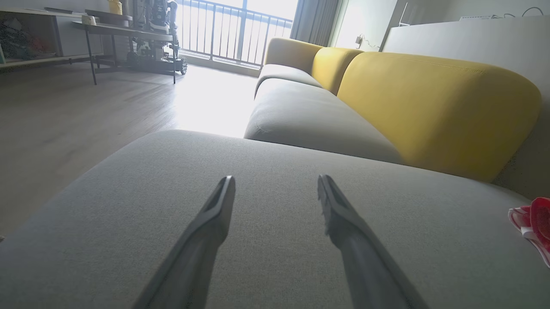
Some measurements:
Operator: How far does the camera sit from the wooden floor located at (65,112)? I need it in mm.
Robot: That's 1239 mm.
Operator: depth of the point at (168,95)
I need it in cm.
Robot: 186 cm from the camera.
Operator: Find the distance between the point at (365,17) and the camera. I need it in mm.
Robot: Depth: 2102 mm.
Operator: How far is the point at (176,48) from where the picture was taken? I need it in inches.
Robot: Approximately 103 in.
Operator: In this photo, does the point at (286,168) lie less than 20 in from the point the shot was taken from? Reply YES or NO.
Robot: YES.
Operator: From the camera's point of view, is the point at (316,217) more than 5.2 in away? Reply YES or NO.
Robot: YES.
